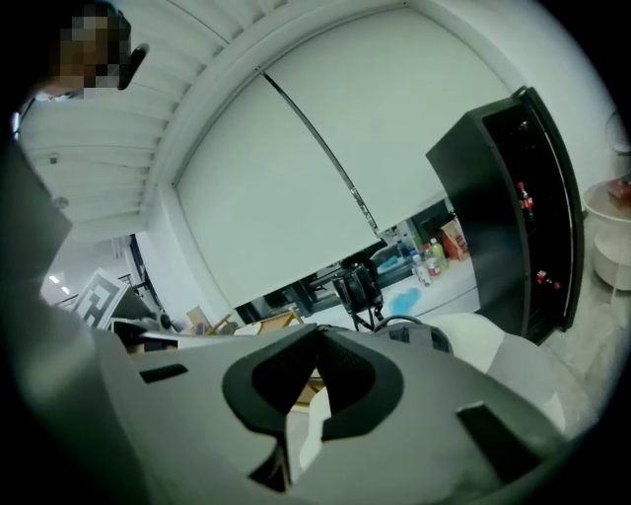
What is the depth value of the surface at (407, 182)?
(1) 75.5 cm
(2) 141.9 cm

(1)

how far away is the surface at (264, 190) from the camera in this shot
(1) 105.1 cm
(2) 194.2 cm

(1)

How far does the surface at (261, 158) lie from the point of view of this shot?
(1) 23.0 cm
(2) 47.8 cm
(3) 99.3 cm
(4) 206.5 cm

(3)

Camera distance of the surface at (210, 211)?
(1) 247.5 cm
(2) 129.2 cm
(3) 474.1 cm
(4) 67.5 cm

(2)

